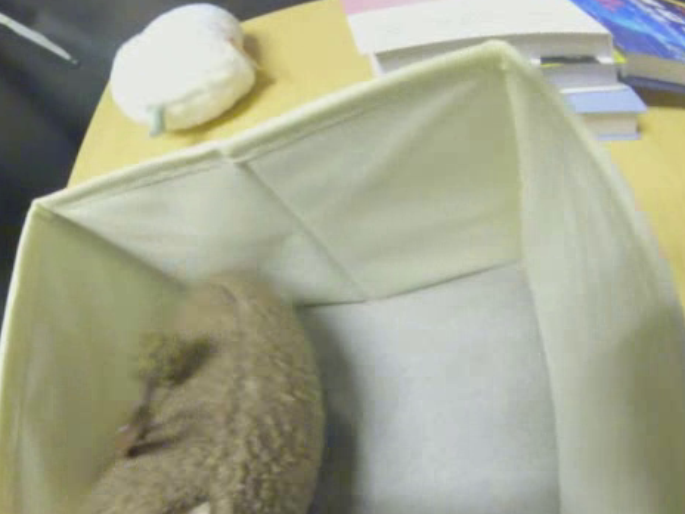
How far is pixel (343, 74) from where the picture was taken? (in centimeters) 39.7 cm
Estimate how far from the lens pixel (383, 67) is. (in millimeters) 260 mm
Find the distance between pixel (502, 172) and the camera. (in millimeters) 161 mm
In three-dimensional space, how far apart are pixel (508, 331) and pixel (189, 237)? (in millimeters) 142 mm
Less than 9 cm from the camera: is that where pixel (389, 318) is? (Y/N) N
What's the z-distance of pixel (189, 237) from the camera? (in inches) 7.3 in
